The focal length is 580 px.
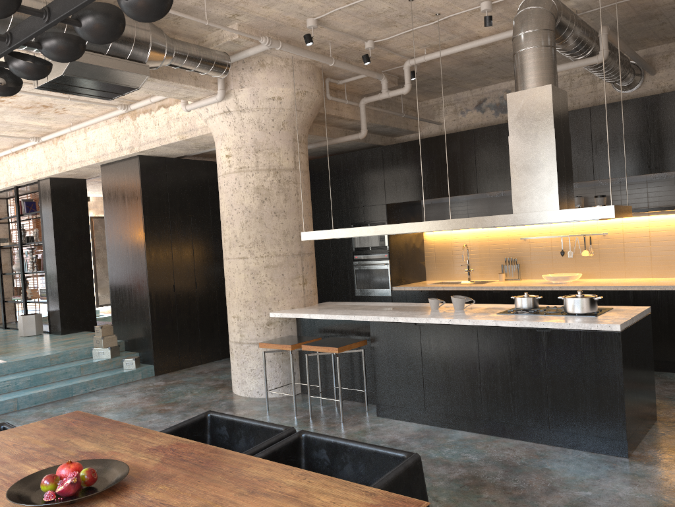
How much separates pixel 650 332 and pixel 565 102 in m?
2.02

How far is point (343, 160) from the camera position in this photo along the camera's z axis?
29.6 feet

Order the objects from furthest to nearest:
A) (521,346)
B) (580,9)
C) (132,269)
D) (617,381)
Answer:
(132,269)
(580,9)
(521,346)
(617,381)

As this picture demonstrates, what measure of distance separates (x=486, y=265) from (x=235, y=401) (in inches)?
170

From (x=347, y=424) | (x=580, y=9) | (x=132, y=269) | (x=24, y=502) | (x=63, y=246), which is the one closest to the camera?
(x=24, y=502)

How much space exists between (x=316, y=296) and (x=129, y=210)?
3.13 meters

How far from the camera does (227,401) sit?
6.40 m

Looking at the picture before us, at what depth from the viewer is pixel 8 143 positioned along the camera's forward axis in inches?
382

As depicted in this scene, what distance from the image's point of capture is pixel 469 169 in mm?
7717

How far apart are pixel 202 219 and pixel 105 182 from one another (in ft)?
4.80

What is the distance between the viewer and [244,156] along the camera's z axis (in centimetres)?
642

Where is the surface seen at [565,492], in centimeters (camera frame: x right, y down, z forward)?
(142, 149, 365)

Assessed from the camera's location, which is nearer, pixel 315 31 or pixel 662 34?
pixel 315 31

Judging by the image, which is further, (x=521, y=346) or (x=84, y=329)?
(x=84, y=329)

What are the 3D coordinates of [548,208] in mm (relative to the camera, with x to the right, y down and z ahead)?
(1674, -359, 4648)

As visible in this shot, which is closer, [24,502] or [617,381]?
[24,502]

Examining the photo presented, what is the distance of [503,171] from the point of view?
742 cm

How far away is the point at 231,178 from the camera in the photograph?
6502 mm

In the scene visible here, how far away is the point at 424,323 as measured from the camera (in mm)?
5138

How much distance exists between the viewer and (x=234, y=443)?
3.19 meters

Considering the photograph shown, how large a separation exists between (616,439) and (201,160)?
21.9ft

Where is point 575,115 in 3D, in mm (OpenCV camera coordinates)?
(2787, -1607, 6836)

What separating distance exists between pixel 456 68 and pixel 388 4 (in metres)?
2.47
